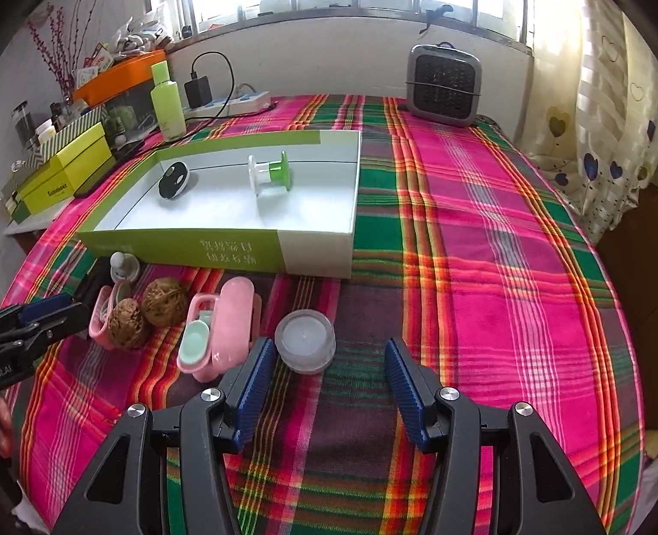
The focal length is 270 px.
<question>quick q: the small grey knob toy at pixel column 124, row 265 farther from cam than the pink case at pixel column 226, row 327? (Y/N)</question>
<answer>Y</answer>
<question>Of the plaid cloth at pixel column 479, row 246 and the small grey heater at pixel column 444, row 85, which is a longer way from the camera?</question>
<answer>the small grey heater</answer>
<question>depth check: pixel column 232, row 140 beyond pixel column 219, row 286? (Y/N)</question>
<answer>Y</answer>
<question>Estimate the distance that separates the small grey heater at pixel column 444, row 85 and the plaid cloth at pixel column 479, row 246.</question>
<answer>30.2cm</answer>
